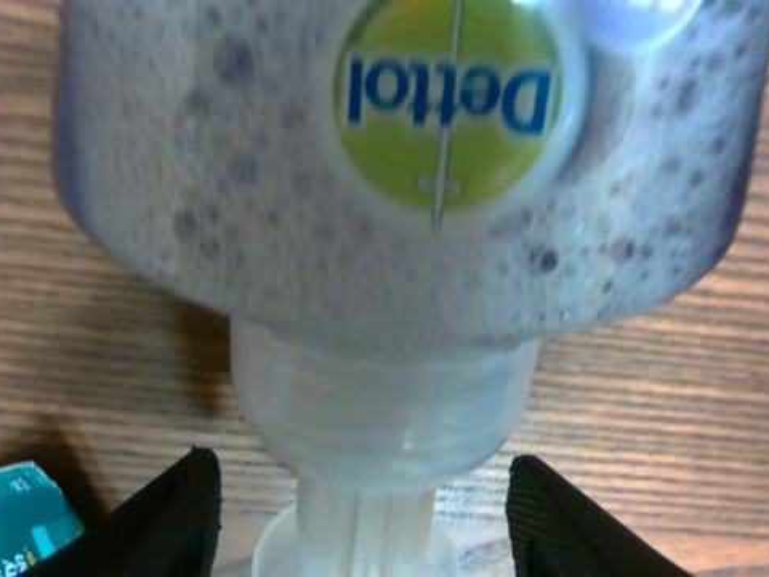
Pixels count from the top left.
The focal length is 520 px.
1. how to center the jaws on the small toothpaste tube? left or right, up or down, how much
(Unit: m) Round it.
Left: 0.07m; down: 0.01m.
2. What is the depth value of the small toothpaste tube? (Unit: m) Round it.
About 0.10m.
